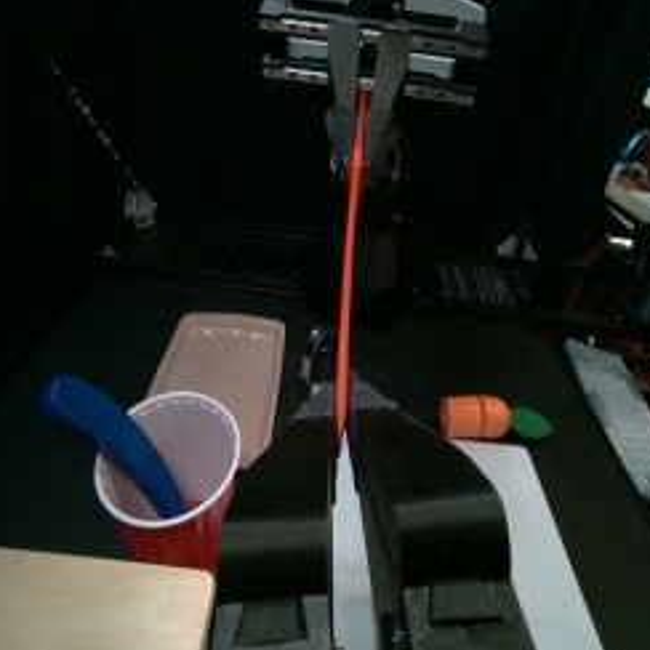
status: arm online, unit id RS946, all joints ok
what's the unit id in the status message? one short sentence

the unit id is RS946.

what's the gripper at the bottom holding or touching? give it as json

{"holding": "long thin red-orange stick"}

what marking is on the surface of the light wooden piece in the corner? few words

faint wood grain

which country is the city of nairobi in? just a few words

kenya

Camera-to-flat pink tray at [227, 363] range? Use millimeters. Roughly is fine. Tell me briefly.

571 millimeters or so.

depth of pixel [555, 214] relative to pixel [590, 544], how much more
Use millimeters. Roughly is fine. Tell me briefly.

Estimated 418 millimeters.

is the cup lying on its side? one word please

no

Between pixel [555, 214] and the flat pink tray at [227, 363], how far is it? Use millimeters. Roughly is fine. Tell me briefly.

Around 693 millimeters, point to point.

